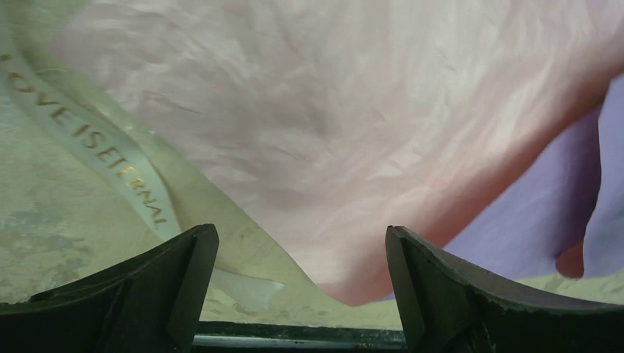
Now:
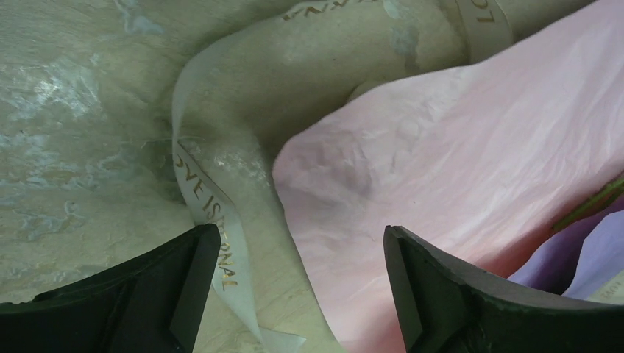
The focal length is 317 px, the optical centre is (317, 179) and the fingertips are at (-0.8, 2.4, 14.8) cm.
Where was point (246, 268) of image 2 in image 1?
[169, 203]
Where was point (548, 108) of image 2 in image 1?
out of view
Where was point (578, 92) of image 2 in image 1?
out of view
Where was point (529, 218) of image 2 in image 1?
[521, 112]
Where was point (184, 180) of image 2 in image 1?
[31, 104]
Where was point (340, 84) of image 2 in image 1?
out of view
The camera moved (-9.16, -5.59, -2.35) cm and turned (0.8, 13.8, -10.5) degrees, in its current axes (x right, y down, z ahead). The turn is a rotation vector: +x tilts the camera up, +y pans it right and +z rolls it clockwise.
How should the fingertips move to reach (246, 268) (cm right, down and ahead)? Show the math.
In image 1: (169, 203)
Lens distortion: small
Corrected for the turn = (169, 203) rotated by (-0.8, -13.8, 10.5) degrees = (59, 172)
Disparity in x = 59 - 246 = -187 px
Pixels from centre = 59 - 317 = -258 px
Depth = (focal length * move right - pixels from centre * move ahead) / disparity = (317 * (-9.16) - (-258) * (-2.35)) / (-187) = (-2903.72 - 606.3) / (-187) = -3510.02 / (-187) = 18.8 cm
Right of the camera = (x - centre x) * depth / focal length = (246 - 317) * 18.8 / 317 = -4.2 cm
Down from the camera = (y - centre y) * depth / focal length = (268 - 179) * 18.8 / 317 = 5.3 cm
Offset = (right, down, depth) - fingertips = (-4.2, 5.3, 18.8) - (-0.8, 2.4, 14.8) = (-3.4, 2.9, 4.0) cm
Between the fingers? no
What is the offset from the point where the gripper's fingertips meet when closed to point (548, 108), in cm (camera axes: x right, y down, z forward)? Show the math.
In image 1: out of view, so can't triangulate
Depth ≈ 19.2 cm
Right of the camera ≈ 14.2 cm
Down from the camera ≈ -4.4 cm
Offset = (right, down, depth) - fingertips = (14.2, -4.4, 19.2) - (-0.8, 2.4, 14.8) = (15.0, -6.8, 4.4) cm
Between the fingers? no
